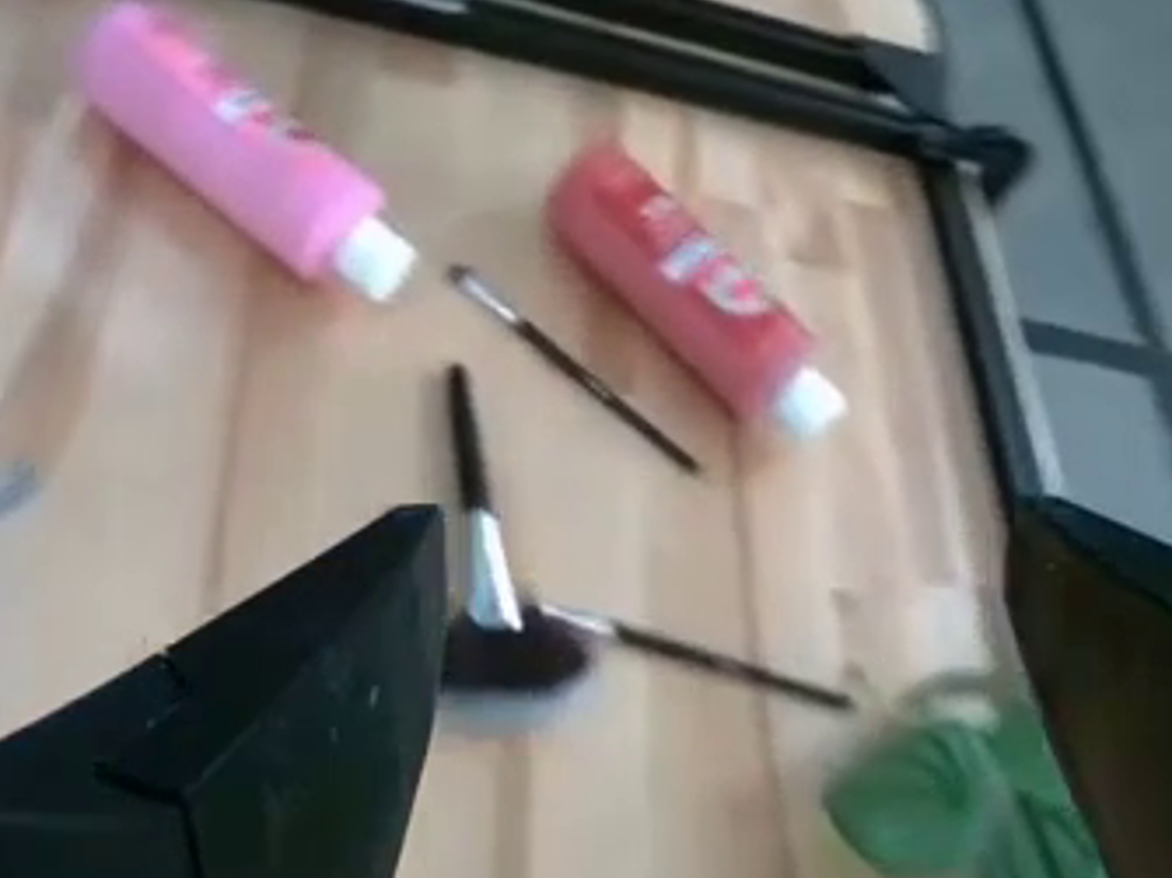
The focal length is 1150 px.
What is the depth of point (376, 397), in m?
0.466
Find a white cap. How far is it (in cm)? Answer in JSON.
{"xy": [376, 257], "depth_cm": 46.7}
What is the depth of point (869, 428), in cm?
54.9
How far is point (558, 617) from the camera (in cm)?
43.7
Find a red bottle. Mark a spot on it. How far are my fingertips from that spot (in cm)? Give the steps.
Where the fingertips would meet: pixel (756, 565), depth ~ 10.9 cm
Red bottle: pixel (631, 236), depth ~ 51.2 cm
Forward = object depth - fingertip depth = 51.2 - 10.9 = 40.3 cm
Right of the fingertips ~ -1.7 cm
Down from the fingertips ~ -7.9 cm
Total distance = sqrt(forward**2 + right**2 + down**2) = sqrt(40.3**2 + (-1.7)**2 + (-7.9)**2) = 41.1 cm
